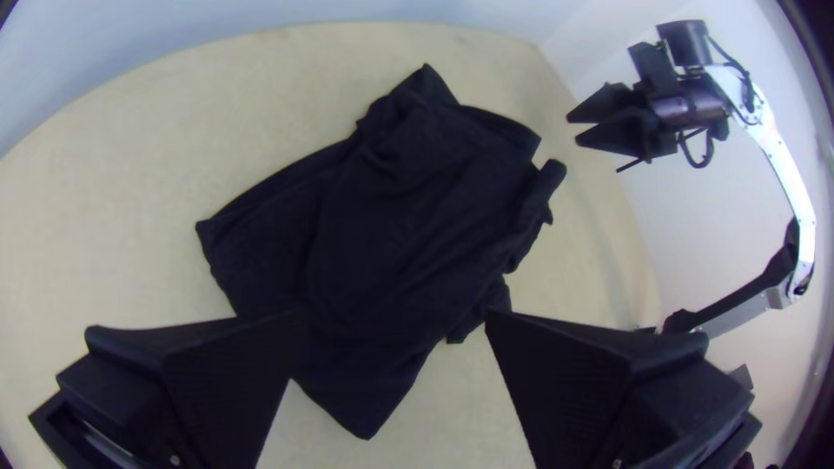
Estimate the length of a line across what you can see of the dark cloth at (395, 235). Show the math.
Physical span ≈ 21.5 cm
Edge pixels: (321, 149), (476, 327)
Span in pixels = √((476 − 321)² + (327 − 149)²) = 236 px
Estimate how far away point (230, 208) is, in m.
0.205
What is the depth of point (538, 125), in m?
0.430
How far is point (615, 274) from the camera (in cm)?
43.1
